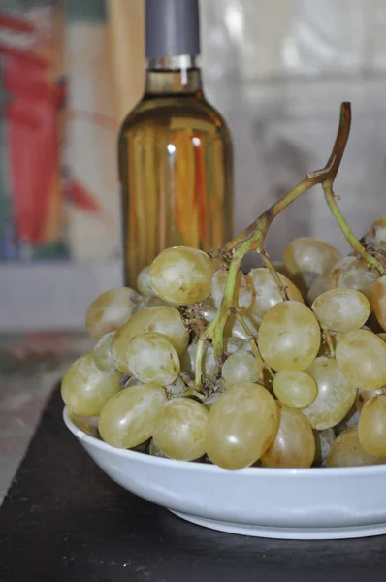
> what is distance of the grape stem seen at 261,232 to the camera
I need it in centimeters. Reply in plain English.
That's 43.8 centimeters.
> How do the point at 370,270 and the bottle neck seen at 173,75 compare, which is closer to the camera? Reply in plain English.
The point at 370,270 is the nearer one.
> Work out how far the green grape seen at 241,426 is from the camera's viewpoint. I need it in centimeters. Reply in plain English.
It's about 41.2 centimeters away.
> From the green grape seen at 241,426, how far is the bottle neck seen at 173,75? I need it in centimeters. Reply in plain English.
I get 24.3 centimeters.
> is the point at 172,145 behind the point at 295,347 depth-wise
(Y/N)
Y
